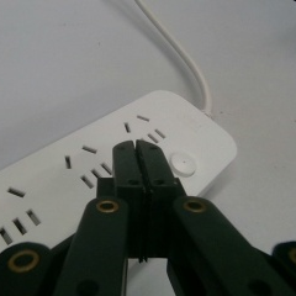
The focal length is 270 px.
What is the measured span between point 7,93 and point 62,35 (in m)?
0.096

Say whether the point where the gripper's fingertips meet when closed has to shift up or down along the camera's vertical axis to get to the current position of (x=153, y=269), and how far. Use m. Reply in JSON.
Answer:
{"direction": "down", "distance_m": 0.053}

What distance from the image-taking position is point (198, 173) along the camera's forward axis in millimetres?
148

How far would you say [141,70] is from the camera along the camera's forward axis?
245 millimetres

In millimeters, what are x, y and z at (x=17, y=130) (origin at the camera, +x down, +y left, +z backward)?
(-12, 86, -166)

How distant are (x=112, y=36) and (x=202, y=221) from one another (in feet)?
0.807

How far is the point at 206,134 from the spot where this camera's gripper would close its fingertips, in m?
0.071

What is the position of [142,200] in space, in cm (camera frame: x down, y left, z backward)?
(1.5, 0.2, -7.9)

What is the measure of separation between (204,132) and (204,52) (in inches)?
6.39

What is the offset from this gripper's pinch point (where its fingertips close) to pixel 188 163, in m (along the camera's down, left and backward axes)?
(0.001, -0.028, -0.034)

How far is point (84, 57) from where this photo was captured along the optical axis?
0.235 meters

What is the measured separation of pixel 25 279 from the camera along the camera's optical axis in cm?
5.0

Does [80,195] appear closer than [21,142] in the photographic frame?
Yes

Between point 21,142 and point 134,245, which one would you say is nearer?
point 134,245

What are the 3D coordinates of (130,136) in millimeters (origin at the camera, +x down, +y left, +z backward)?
(-7, 10, -149)

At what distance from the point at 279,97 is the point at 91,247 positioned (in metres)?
0.274

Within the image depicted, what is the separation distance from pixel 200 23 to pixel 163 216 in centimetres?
32.4

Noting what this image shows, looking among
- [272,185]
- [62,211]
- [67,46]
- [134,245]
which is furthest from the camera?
[67,46]

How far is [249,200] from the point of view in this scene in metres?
0.187

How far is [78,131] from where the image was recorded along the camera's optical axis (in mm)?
141

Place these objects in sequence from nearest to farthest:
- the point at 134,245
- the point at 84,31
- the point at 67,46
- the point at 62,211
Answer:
the point at 134,245
the point at 62,211
the point at 67,46
the point at 84,31

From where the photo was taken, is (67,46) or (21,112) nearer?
(21,112)

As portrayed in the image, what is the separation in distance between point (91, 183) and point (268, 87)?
0.757 feet

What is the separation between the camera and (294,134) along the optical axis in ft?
0.814

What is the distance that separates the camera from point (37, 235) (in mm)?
102

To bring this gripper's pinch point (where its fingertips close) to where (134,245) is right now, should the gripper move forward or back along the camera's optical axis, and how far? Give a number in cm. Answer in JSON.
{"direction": "back", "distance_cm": 3.4}

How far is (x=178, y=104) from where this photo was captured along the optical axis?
0.586 feet
